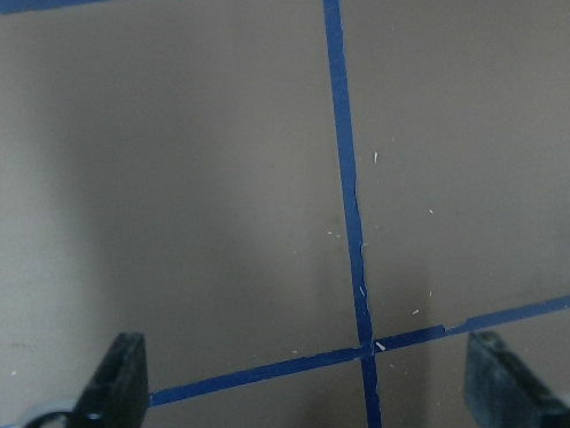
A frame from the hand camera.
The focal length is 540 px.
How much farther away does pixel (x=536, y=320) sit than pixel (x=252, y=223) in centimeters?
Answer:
5.6 cm
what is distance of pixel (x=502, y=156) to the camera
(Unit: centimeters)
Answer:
34.1 cm
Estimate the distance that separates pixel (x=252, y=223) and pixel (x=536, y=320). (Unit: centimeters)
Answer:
21.2 cm
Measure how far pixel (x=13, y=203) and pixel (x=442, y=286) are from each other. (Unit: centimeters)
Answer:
26.7 cm
